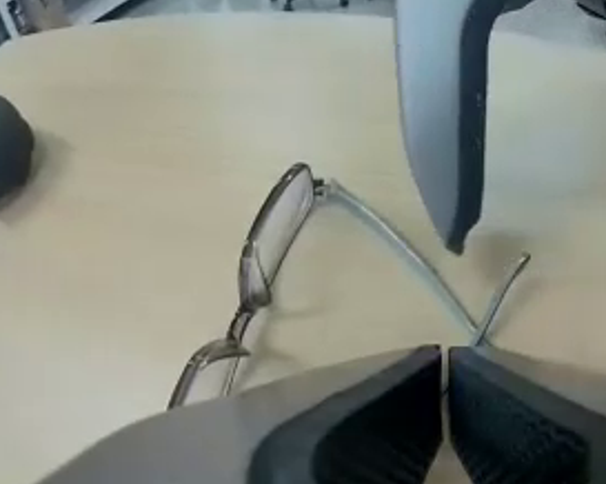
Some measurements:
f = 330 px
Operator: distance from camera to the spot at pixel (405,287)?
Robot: Its depth is about 14.1 centimeters.
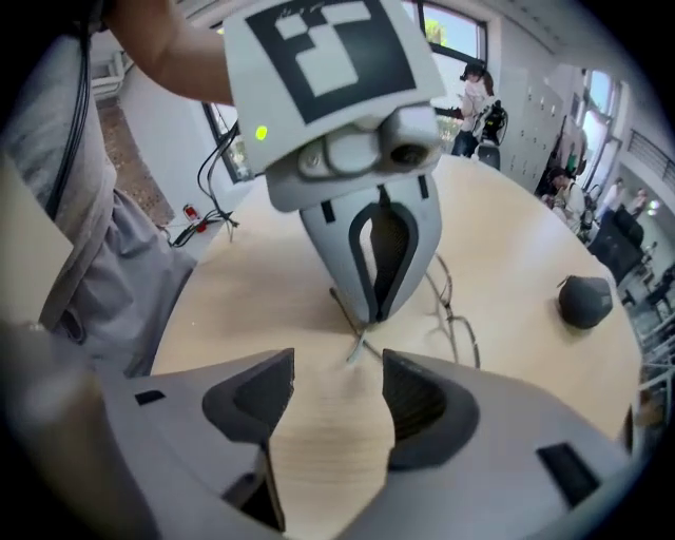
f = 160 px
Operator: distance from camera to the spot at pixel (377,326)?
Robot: Its depth is about 15.1 centimeters.
